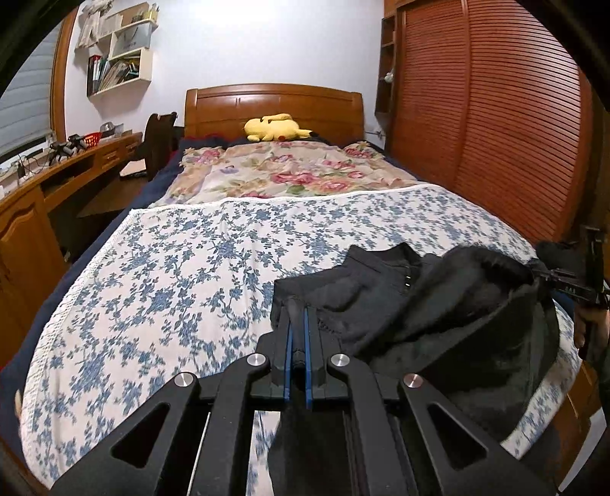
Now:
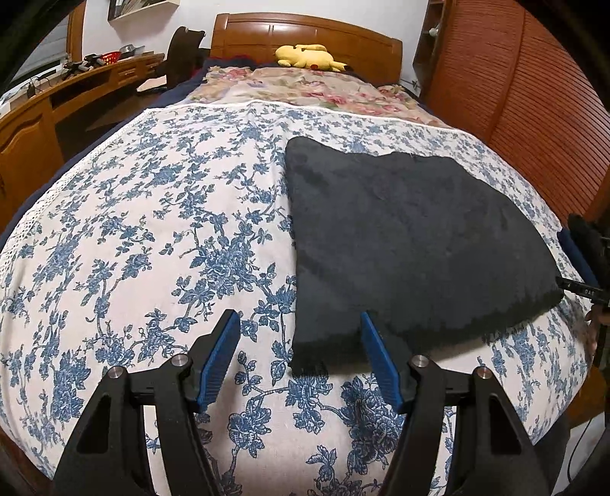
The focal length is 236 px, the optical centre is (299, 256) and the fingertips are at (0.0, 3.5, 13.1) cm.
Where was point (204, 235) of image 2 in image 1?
[201, 361]
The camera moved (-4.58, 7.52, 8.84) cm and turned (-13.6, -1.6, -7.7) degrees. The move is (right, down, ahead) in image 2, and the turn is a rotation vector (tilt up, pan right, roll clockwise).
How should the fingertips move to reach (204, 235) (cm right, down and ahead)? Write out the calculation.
Match in image 1: (201, 361)
Lens distortion: too large to triangulate
Depth by eye ≈ 21.8 cm
Right of the camera ≈ -9.4 cm
Down from the camera ≈ -2.1 cm
From the fingertips = (right, down, depth) - fingertips = (-9.4, -2.1, 21.8) - (0.0, 3.5, 13.1) = (-9.4, -5.6, 8.7) cm
If I closed now, would that point be between the fingertips? no
